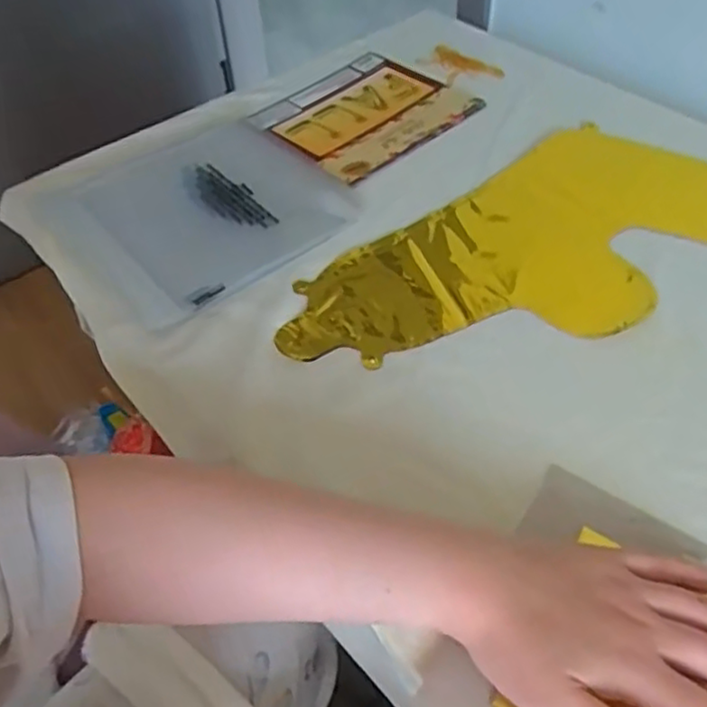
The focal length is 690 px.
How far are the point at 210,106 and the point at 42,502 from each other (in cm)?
53.2

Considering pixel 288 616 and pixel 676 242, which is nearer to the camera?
pixel 288 616

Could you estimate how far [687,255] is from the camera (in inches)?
21.76

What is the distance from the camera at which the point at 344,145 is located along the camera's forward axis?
673 millimetres

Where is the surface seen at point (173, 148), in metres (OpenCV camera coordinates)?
(-0.169, -0.193, 0.648)

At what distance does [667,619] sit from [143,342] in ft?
1.242

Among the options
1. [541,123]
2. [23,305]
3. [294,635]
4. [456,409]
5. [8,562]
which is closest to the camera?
[8,562]

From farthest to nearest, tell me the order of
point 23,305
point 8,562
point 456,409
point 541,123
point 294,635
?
point 23,305, point 541,123, point 294,635, point 456,409, point 8,562

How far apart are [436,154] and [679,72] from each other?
83.1 centimetres

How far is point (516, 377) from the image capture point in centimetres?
47.3

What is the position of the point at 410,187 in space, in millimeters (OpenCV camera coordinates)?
(52, -152, 628)

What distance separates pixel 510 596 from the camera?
0.326m

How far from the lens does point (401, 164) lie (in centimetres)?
65.5

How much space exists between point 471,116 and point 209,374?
402 mm

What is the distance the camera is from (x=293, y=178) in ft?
2.112

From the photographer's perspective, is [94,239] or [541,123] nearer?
[94,239]

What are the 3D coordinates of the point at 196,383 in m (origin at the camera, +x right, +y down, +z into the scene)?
(-0.113, 0.021, 0.495)

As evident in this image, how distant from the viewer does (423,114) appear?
714mm

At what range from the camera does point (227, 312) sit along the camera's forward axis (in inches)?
20.72

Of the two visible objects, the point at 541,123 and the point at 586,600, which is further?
the point at 541,123

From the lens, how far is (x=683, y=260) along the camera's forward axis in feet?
1.797

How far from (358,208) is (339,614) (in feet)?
1.206

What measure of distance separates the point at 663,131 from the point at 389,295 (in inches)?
14.40
